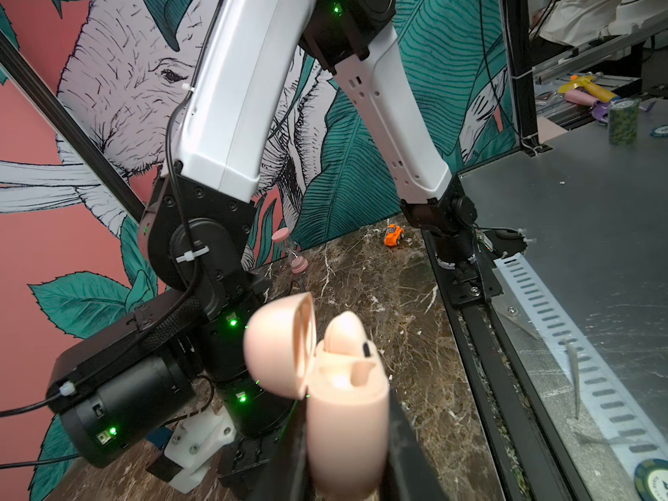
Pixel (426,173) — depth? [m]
0.356 m.
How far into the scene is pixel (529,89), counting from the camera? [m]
I'd estimate 0.576 m.
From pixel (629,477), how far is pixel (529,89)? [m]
Somewhere around 0.635 m.
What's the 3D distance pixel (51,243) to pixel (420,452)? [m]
Straight line: 0.875 m.
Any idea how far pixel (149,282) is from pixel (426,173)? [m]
About 0.818 m apart.
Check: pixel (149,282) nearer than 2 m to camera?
yes
